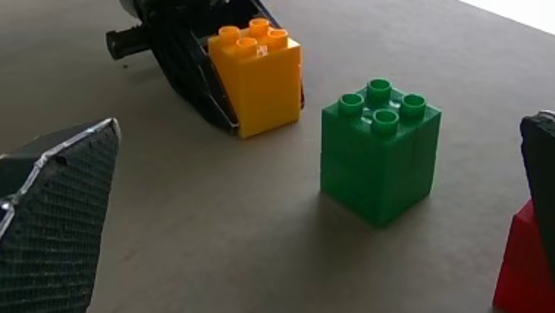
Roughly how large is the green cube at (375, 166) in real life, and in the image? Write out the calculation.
Actual size ~ 5.1 cm
Opposite edges: (369, 221), (386, 81)
Apparent size = sqrt((386 - 369)**2 + (221 - 81)**2) = 141 px
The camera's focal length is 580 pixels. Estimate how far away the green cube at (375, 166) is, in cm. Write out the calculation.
Distance = focal length * actual size / apparent size = 580 * 5.1 / 141 = 21.0 cm
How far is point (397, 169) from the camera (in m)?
0.201
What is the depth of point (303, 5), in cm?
38.1
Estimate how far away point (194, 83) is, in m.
0.265
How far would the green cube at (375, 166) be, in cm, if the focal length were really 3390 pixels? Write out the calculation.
Distance = focal length * actual size / apparent size = 3390 * 5.1 / 141 = 122.6 cm
